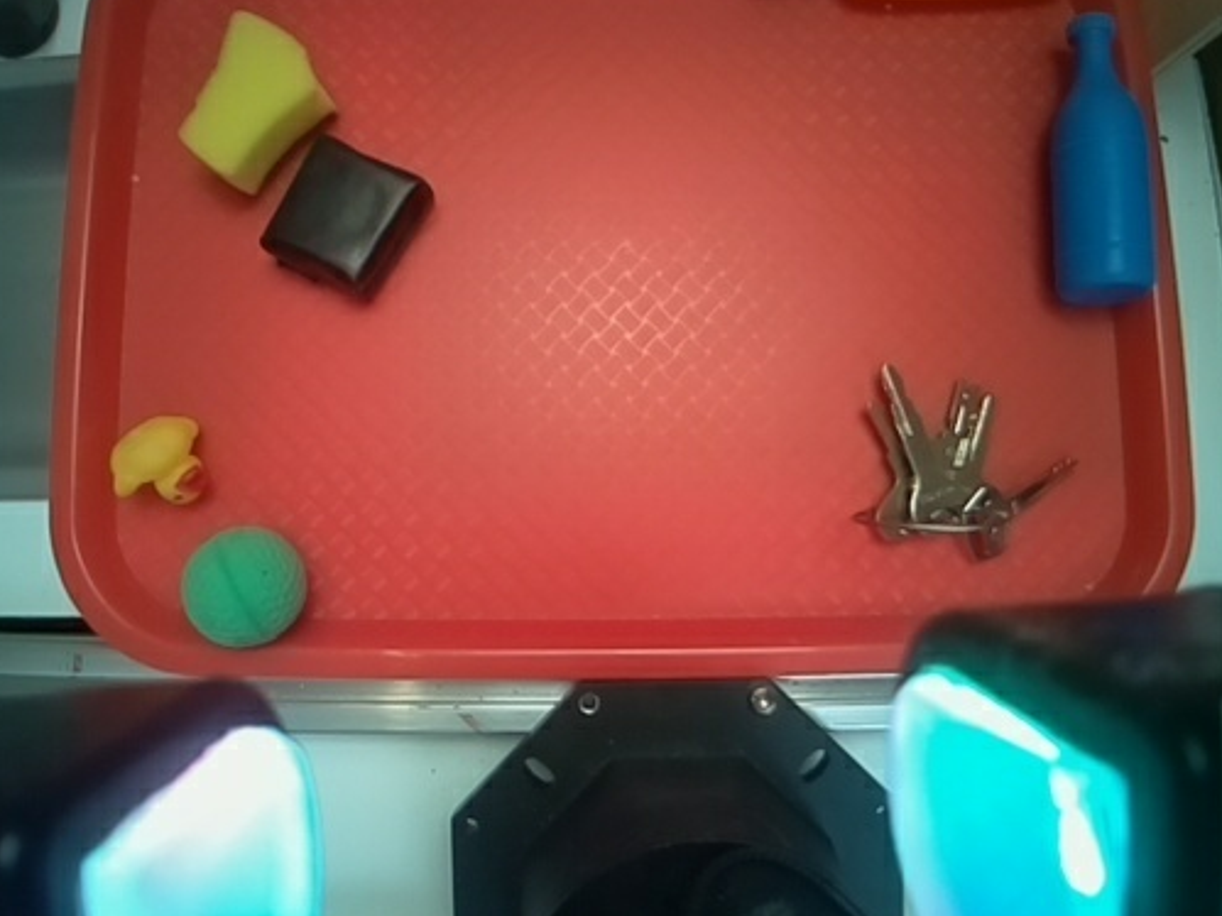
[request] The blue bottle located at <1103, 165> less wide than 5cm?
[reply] yes
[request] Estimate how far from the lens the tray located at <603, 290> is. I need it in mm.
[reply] Depth: 298mm.
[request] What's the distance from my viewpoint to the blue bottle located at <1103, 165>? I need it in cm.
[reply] Roughly 27.8cm.
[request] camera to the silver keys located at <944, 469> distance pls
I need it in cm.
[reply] 29.2cm or so.
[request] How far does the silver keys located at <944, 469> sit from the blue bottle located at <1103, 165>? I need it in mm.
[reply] Best guess: 123mm.
